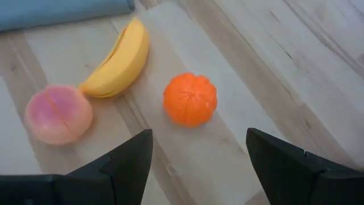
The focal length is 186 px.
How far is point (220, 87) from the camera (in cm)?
20.3
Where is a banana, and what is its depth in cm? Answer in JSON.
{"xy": [118, 61], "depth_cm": 17.5}
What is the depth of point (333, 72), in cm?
20.8
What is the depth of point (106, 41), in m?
0.216
